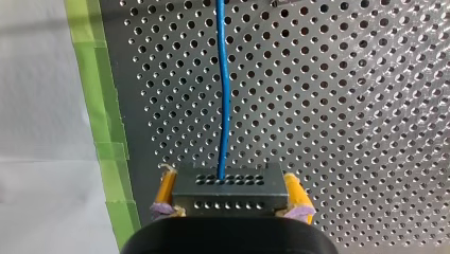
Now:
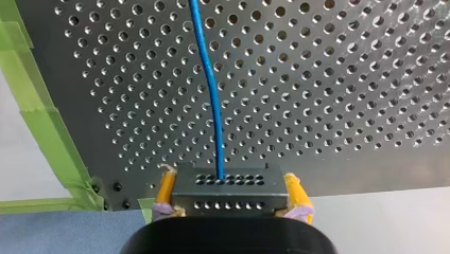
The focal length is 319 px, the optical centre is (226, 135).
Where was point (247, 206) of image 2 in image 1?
moved
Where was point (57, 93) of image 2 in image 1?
[138, 190]
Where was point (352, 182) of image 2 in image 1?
out of view
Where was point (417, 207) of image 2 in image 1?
out of view
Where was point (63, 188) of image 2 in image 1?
out of view
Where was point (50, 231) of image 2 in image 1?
out of view
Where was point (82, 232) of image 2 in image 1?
out of view
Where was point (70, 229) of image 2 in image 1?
out of view
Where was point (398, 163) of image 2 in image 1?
out of view
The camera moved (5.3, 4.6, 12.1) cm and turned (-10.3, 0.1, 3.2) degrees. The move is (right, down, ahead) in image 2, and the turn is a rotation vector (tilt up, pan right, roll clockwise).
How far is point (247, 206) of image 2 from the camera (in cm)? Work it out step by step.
Same point in image 1: it moved, so can't triangulate
Depth by eye ~ 11.4 cm
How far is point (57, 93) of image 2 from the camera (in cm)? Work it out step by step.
Same point in image 1: (138, 190)
Lens distortion: small
Without the rotation = (138, 190) rotated by (10.3, -0.1, -3.2) degrees = (140, 137)
Shift in x = 140 - 57 = 83 px
Pixels from centre = 140 - 226 = -86 px
Depth = (focal length * move right - pixels from centre * move ahead) / shift = (319 * 5.3 - (-86) * 12.1) / 83 = (1690.7 - (-1040.6)) / 83 = 2731.3 / 83 = 32.9 cm
